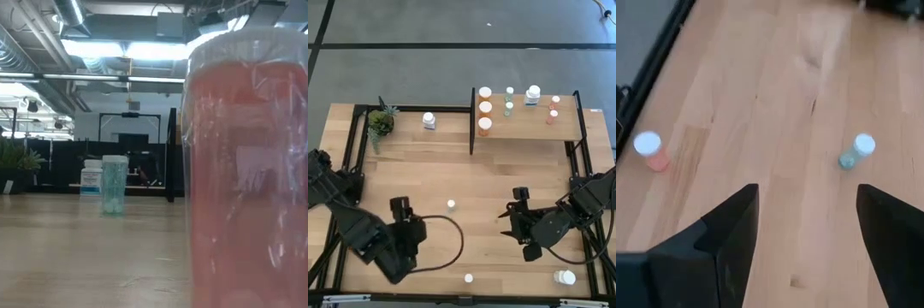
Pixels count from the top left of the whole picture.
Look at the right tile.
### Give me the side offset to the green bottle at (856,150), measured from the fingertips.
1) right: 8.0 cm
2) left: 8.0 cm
1)

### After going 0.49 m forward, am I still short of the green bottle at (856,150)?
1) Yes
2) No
2)

